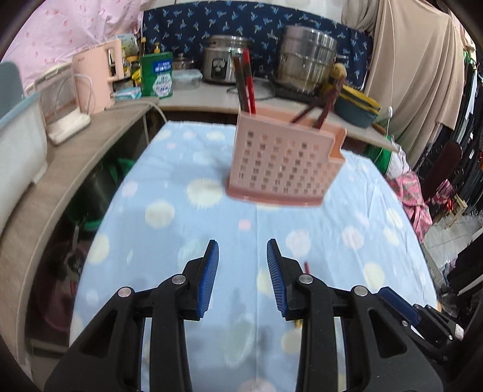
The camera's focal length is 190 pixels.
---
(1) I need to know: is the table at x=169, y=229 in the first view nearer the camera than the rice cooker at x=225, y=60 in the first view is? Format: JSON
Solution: {"estimate": true}
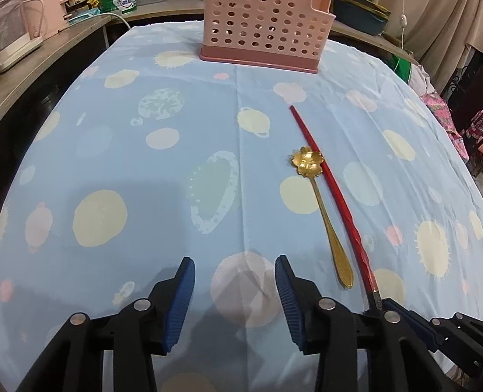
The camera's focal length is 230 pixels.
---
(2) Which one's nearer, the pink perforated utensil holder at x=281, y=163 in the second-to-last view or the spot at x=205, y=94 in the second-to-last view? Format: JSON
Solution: {"estimate": "pink perforated utensil holder at x=281, y=163 in the second-to-last view"}
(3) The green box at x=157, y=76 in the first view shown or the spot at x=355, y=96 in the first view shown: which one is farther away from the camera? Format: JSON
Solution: {"estimate": "spot at x=355, y=96 in the first view shown"}
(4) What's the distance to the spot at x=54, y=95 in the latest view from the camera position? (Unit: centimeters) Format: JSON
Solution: {"estimate_cm": 38.9}
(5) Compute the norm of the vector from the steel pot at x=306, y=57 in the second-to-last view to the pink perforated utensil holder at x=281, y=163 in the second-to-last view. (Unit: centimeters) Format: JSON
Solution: {"estimate_cm": 64.9}
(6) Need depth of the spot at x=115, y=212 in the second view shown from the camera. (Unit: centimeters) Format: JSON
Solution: {"estimate_cm": 14.6}
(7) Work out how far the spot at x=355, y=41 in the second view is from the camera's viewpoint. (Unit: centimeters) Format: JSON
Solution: {"estimate_cm": 59.5}
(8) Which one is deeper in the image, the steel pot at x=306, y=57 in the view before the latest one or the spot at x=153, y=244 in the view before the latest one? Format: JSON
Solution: {"estimate": "steel pot at x=306, y=57 in the view before the latest one"}
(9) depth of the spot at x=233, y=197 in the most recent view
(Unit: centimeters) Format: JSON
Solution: {"estimate_cm": 16.5}
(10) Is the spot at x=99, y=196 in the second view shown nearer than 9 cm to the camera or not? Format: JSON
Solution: {"estimate": false}
